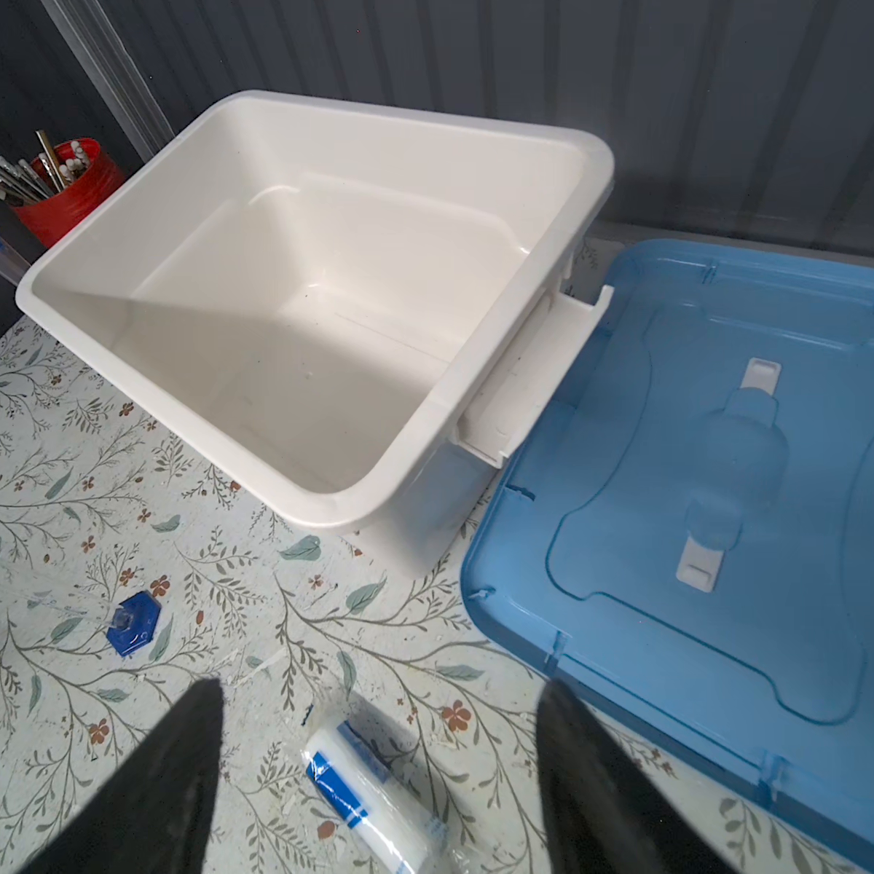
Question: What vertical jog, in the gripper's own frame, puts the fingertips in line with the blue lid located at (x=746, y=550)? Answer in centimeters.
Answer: In the end effector's frame, the vertical correction needed to align with the blue lid located at (x=746, y=550) is 10.2 centimeters down.

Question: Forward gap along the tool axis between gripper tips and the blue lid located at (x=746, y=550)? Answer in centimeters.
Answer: The blue lid located at (x=746, y=550) is 16.0 centimeters ahead.

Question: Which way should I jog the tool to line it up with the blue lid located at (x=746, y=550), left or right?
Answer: Right.

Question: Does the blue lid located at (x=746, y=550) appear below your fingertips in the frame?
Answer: No.

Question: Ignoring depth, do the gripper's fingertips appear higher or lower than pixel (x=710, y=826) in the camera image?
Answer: In the camera image, the gripper's fingertips appear higher than pixel (x=710, y=826).

